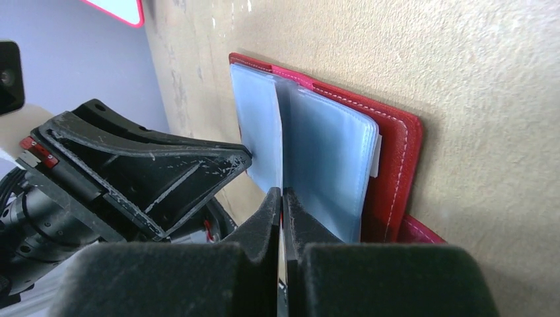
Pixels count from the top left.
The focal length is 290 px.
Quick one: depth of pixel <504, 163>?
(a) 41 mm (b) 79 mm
b
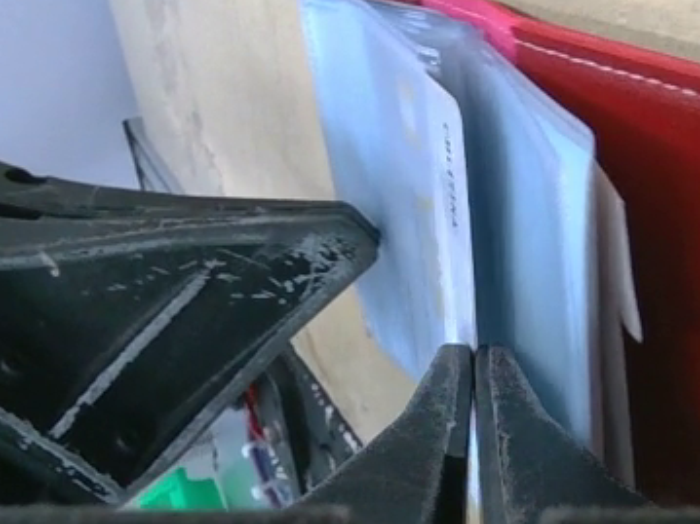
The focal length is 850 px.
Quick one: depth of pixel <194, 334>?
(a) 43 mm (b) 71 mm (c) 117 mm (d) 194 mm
d
